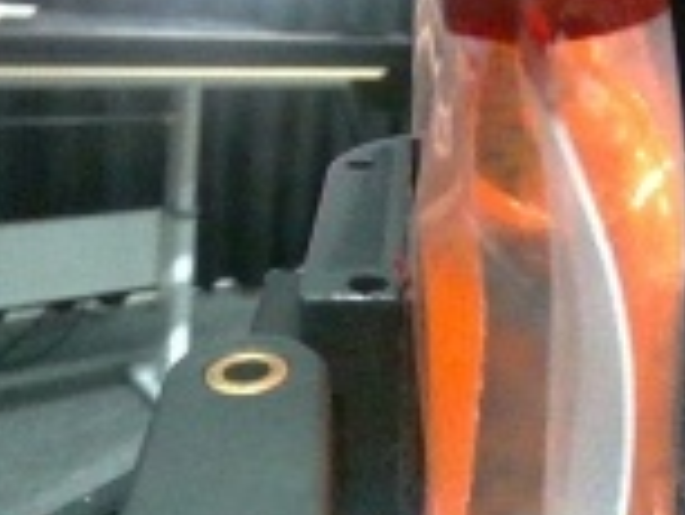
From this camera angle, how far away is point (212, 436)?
0.068 m

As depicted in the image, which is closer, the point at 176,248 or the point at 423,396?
the point at 423,396

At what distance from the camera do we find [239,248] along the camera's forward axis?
8.413 feet

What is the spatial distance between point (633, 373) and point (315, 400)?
2.4cm

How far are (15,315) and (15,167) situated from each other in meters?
0.478

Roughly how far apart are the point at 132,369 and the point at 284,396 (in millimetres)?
2063

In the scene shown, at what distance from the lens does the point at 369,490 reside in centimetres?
8.3

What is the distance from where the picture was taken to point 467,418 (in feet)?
0.247

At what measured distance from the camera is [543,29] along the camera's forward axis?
0.065 m

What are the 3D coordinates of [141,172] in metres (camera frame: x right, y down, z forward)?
(-0.430, -0.186, 2.137)

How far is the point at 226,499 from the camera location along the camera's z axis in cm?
6.2

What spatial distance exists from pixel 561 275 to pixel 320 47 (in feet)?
4.231

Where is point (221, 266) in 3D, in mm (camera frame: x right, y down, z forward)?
(-306, 20, 2555)

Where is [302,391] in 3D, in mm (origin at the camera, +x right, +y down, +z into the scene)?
(-3, 10, 73)

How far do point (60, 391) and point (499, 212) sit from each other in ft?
6.663

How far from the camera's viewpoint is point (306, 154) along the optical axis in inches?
101.65

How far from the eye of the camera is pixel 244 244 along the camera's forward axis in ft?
8.430

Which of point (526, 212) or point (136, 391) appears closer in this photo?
point (526, 212)

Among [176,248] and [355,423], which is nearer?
[355,423]

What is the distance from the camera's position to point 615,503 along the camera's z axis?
0.242ft
